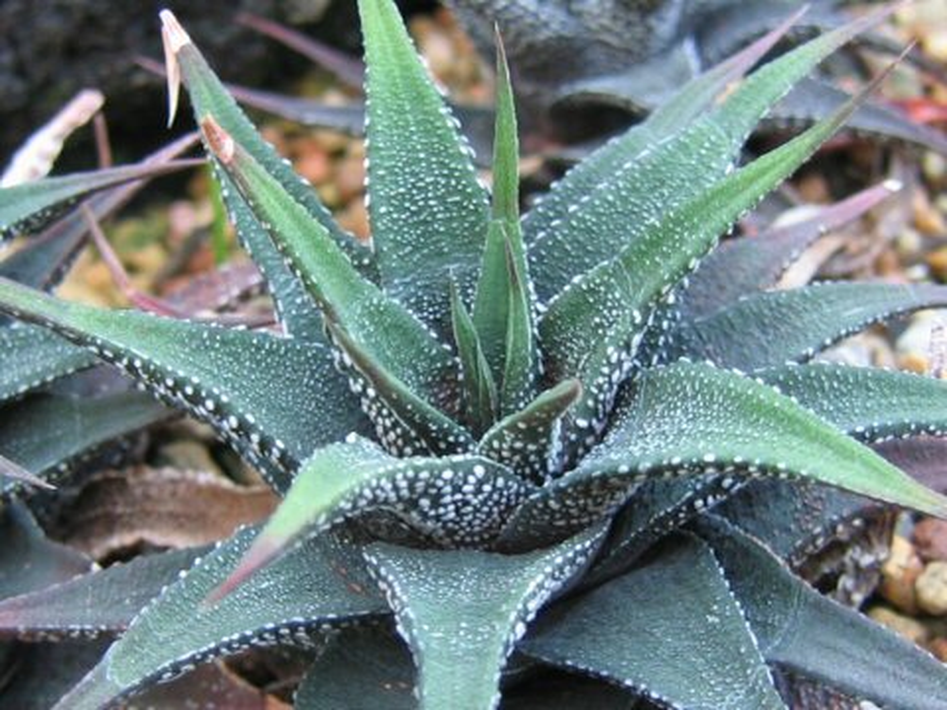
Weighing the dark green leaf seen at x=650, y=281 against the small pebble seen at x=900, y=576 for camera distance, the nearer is the dark green leaf.
